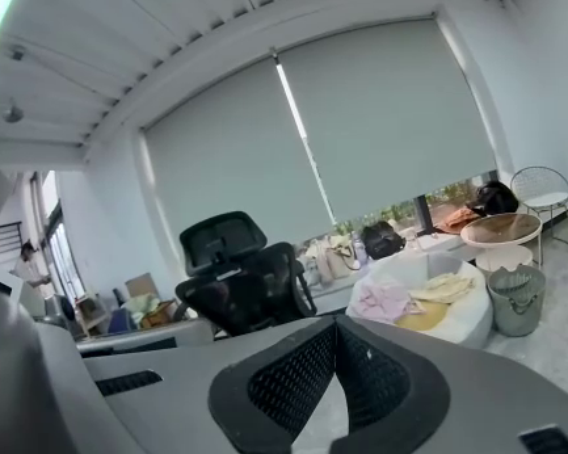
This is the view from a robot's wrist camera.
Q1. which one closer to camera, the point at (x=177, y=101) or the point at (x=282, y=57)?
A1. That's the point at (x=282, y=57).

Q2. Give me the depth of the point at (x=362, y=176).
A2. That's 1.53 meters.

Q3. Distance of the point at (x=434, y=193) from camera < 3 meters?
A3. yes

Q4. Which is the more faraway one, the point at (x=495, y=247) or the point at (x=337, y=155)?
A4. Farther: the point at (x=337, y=155)

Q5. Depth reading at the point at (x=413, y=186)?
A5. 1.43 meters, roughly.

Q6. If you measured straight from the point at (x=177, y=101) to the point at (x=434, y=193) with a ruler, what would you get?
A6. Around 2.87 meters.

